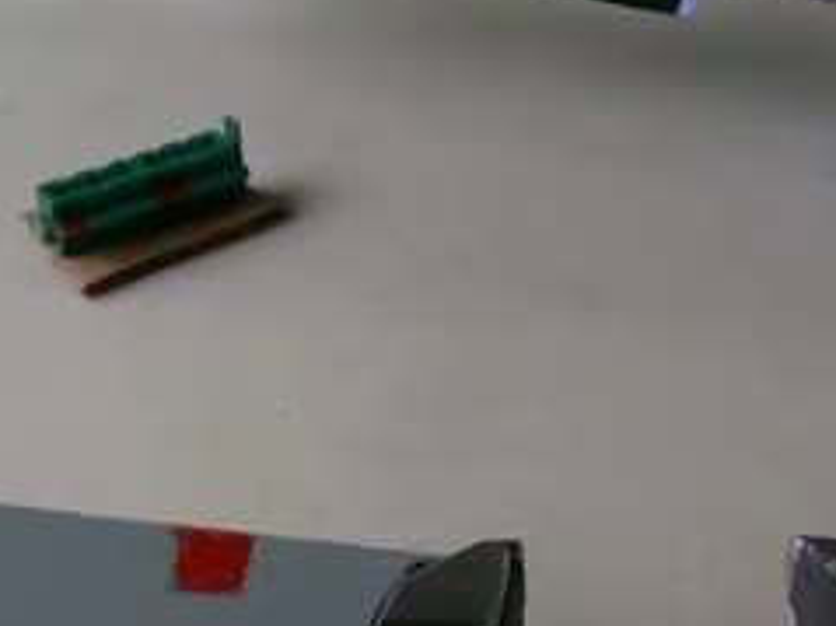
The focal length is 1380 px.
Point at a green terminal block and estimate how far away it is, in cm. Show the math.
Pixel: (113, 201)
Opposite edges: (39, 227), (240, 155)
Apparent span = √((240 − 39)² + (227 − 155)²) = 214 px
True span ≈ 4.6 cm
Depth = focal length × true span ÷ apparent span = 1380 × 4.6 ÷ 214 = 29.7 cm
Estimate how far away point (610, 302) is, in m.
0.298
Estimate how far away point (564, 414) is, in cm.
27.3
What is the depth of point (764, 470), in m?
0.266
